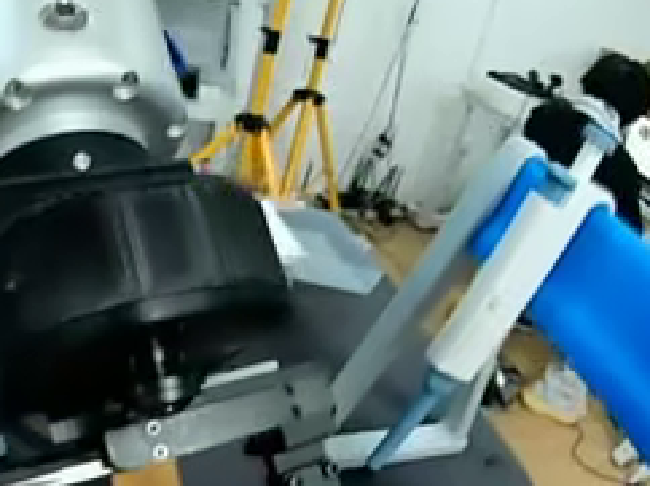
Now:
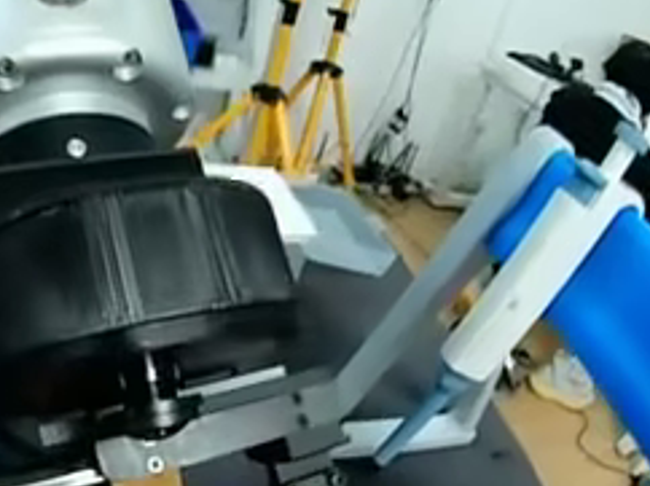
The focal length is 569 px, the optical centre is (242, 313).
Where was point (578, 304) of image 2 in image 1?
[557, 301]
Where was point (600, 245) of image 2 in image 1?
[574, 243]
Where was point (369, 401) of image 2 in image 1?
[360, 412]
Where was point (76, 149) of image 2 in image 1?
[81, 162]
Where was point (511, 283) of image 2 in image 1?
[490, 284]
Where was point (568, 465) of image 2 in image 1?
[564, 477]
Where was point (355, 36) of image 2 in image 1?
[336, 63]
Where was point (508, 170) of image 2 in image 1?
[486, 179]
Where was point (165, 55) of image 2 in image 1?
[159, 76]
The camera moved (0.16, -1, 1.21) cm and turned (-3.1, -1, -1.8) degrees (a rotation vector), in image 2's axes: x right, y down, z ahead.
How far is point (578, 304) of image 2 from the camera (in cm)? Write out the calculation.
Match in image 1: (557, 301)
Lens distortion: too large to triangulate
Depth by eye ≈ 23.4 cm
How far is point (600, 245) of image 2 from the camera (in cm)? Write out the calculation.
Match in image 1: (574, 243)
Lens distortion: too large to triangulate
Depth by eye ≈ 22.8 cm
